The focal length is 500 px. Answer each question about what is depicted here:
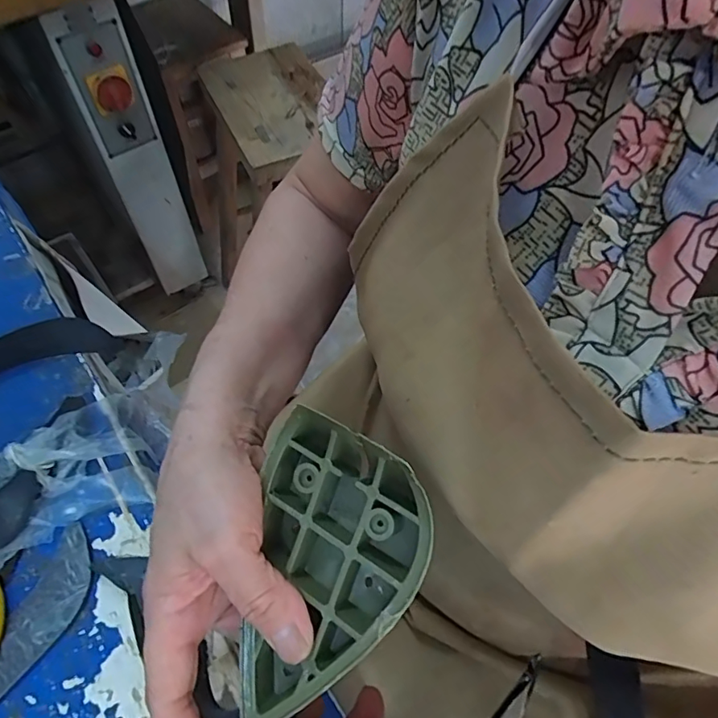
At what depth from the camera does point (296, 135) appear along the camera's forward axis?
0.785 metres

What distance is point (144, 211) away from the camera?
0.998 meters

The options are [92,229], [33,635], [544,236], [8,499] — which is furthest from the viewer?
[92,229]

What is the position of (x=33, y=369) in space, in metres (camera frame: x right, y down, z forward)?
(-0.258, 0.009, 0.377)

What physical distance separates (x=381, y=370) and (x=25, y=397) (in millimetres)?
290

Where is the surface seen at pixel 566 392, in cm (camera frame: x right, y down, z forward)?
(5.1, 0.9, 12.9)

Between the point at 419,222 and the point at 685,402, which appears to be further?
the point at 419,222

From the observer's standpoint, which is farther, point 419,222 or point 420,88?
point 420,88

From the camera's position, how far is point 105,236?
1.331 meters

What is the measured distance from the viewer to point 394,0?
9.43 inches

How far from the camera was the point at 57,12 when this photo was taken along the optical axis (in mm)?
695

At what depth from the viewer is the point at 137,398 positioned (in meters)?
0.375

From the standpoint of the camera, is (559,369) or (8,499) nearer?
(559,369)

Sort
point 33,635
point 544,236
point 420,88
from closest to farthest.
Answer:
1. point 544,236
2. point 420,88
3. point 33,635

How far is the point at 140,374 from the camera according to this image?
51.0 cm

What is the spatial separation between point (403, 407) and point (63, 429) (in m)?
0.240

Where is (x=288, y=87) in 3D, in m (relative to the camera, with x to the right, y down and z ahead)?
(-0.121, -0.455, 0.850)

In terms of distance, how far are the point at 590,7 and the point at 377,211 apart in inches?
4.07

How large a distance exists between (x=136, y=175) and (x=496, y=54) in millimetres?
922

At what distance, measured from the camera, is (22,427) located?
0.348 m

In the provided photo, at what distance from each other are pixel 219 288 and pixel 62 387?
952mm

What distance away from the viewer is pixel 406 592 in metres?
0.199

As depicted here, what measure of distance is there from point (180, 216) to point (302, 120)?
0.411 m
